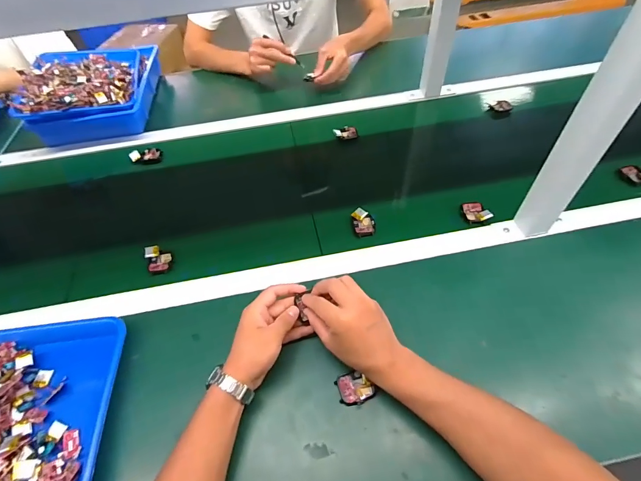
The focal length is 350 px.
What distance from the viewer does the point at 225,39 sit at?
0.994 metres

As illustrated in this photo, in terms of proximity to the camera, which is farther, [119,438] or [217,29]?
[217,29]

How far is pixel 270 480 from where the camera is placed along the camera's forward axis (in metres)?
0.387

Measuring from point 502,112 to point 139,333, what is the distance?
32.62 inches

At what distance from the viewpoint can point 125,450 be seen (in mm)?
430

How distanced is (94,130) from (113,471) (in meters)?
0.676

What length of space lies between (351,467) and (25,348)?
460 mm

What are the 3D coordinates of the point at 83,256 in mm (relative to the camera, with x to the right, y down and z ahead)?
(-679, 46, 1002)

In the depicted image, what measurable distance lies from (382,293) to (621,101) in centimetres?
40.6

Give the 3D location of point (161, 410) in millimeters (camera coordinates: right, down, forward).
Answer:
(-221, 236, 487)

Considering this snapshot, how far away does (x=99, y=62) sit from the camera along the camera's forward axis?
893 mm

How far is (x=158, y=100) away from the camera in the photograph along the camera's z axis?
0.912 meters

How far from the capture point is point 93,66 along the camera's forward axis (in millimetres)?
865

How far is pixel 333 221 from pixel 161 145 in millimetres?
404

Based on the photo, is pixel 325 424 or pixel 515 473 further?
pixel 325 424

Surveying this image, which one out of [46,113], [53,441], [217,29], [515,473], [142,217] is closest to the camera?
[515,473]

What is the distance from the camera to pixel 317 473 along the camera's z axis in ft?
1.277

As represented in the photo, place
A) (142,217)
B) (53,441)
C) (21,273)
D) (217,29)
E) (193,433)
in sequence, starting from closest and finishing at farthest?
(193,433) → (53,441) → (21,273) → (217,29) → (142,217)

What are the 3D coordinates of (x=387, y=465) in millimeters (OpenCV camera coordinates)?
(74, 250, 390)

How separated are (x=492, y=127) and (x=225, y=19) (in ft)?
2.504

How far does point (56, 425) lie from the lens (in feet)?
1.375

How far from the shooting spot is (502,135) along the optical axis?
80.5cm

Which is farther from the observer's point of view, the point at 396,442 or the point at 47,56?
the point at 47,56
